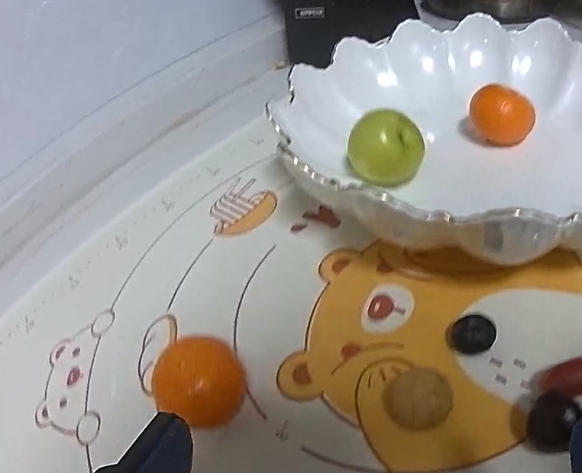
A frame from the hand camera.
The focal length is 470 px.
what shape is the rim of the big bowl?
Wavy, scalloped edge
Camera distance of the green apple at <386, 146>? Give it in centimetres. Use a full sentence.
The green apple at <386, 146> has a depth from the camera of 26.7 cm.
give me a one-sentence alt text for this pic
Fruit in a white bowl and on a mat printed with cartoon bears.
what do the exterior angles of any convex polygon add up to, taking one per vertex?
They always add up to 360 degrees.
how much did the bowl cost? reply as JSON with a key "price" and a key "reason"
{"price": null, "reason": "can't tell the price from a photo"}
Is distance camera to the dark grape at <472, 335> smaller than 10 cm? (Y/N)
N
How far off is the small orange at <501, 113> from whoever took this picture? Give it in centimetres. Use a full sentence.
From the viewpoint of this photo, the small orange at <501, 113> is 28.9 cm away.
